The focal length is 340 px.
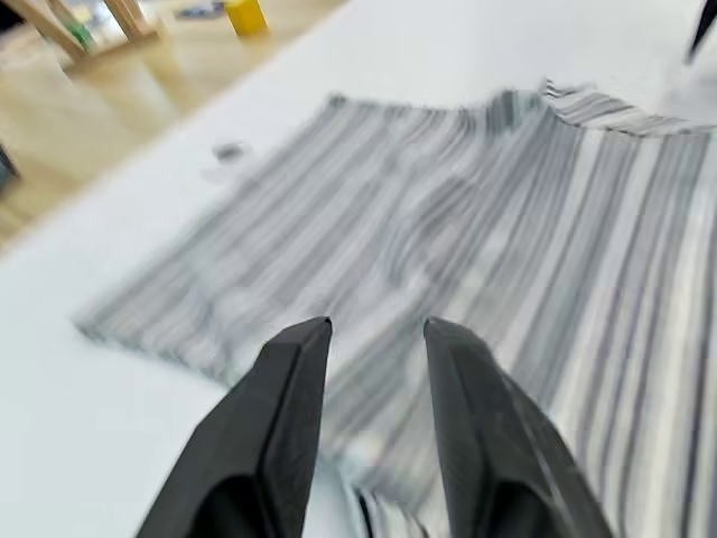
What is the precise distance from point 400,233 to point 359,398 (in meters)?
0.121

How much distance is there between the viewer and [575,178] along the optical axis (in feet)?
0.775

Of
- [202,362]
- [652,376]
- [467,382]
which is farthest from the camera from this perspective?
[202,362]

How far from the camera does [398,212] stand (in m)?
0.259

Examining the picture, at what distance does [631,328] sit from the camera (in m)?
0.171

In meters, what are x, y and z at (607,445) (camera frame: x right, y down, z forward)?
(0.104, 0.065, 0.145)

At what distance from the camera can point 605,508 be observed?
13.4cm

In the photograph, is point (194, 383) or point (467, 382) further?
point (194, 383)

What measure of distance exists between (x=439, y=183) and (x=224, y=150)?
0.248m

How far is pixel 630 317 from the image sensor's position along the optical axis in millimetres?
175

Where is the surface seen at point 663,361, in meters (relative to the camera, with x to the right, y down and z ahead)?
(0.140, 0.032, 0.159)

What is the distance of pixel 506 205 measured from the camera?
0.237 metres

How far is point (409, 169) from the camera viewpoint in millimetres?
286

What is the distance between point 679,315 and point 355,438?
17.4 cm

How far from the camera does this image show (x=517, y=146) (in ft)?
0.882

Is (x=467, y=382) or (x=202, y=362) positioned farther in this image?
(x=202, y=362)

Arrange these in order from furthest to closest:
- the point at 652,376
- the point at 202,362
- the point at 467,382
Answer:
1. the point at 202,362
2. the point at 652,376
3. the point at 467,382

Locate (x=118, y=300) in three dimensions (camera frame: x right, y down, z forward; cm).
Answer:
(-19.6, 0.6, 26.8)

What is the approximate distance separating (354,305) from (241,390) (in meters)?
0.153

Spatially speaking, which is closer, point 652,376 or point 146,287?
point 652,376

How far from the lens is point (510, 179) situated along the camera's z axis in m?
0.250

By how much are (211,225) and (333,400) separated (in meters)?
0.204

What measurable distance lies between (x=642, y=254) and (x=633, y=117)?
0.140 m
